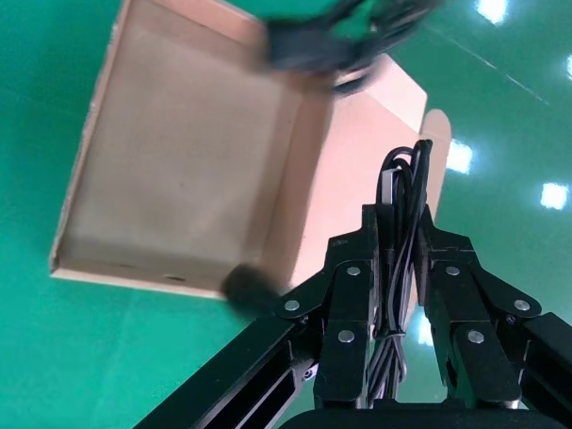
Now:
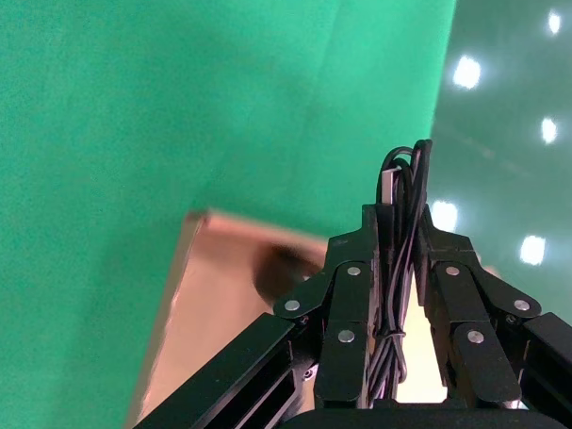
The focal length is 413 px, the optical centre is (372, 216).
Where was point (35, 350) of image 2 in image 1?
[18, 91]
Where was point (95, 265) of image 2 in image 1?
[64, 35]
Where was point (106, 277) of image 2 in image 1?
[74, 47]
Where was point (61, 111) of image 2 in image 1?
out of view
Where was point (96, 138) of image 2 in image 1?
out of view
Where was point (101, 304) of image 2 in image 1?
[70, 68]
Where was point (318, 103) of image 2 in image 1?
out of view
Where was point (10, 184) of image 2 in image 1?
out of view
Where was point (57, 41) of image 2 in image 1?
out of view
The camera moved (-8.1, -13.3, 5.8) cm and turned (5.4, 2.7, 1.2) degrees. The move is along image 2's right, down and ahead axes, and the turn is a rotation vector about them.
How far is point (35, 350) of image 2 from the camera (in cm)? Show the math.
In image 1: (18, 91)
Lens distortion: small
With the camera's turn undone = (18, 91) rotated by (-5.4, -2.7, -1.2) degrees = (-10, 136)
Shift in y = 136 - 350 = -214 px
Pixels from centre = 136 - 216 = -80 px
Depth = (focal length * move down - pixels from centre * move ahead) / shift = (413 * (-13.3) - (-80) * 5.8) / (-214) = (-5492.9 - (-464)) / (-214) = -5028.9 / (-214) = 23.5 cm
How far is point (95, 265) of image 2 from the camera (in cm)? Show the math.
In image 1: (64, 35)
Lens distortion: small
With the camera's turn undone = (64, 35) rotated by (-5.4, -2.7, -1.2) degrees = (41, 81)
Shift in y = 81 - 265 = -184 px
Pixels from centre = 81 - 216 = -135 px
Depth = (focal length * move down - pixels from centre * move ahead) / shift = (413 * (-13.3) - (-135) * 5.8) / (-184) = (-5492.9 - (-783)) / (-184) = -4709.9 / (-184) = 25.6 cm
